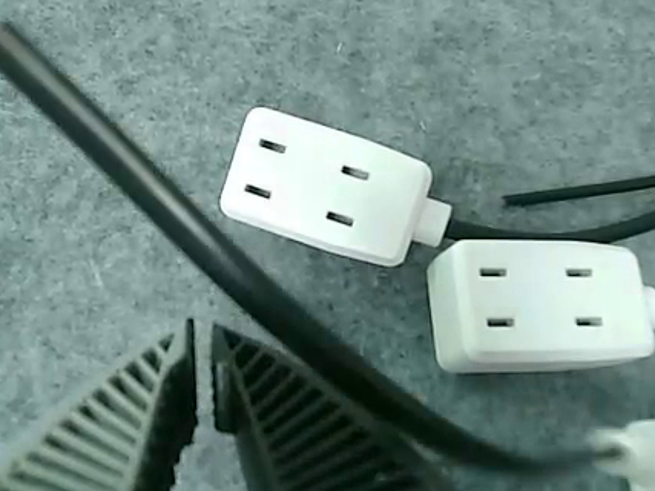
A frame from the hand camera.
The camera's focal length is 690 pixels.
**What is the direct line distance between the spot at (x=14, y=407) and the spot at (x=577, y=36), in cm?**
I get 19.8 cm.

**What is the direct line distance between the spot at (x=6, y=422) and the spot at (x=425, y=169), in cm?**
I get 12.1 cm.

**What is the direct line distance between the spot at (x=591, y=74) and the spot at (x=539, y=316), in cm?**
I get 9.3 cm.

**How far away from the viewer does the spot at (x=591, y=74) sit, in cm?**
22.0 cm, roughly.

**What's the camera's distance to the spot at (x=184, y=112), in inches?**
8.1 in, roughly.

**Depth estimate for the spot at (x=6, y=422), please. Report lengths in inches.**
Looks like 6.6 in.

